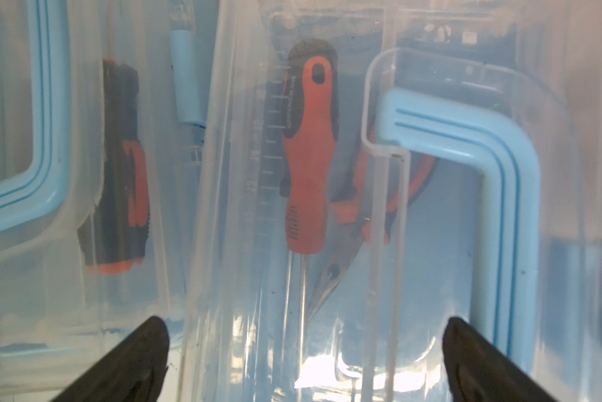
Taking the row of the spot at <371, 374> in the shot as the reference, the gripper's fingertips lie above it.
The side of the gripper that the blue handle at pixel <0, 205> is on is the left.
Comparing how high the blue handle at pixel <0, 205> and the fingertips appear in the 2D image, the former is higher.
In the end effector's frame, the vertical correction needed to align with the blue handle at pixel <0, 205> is 2.7 centimetres up.
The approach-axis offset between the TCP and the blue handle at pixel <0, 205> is 3.2 centimetres.
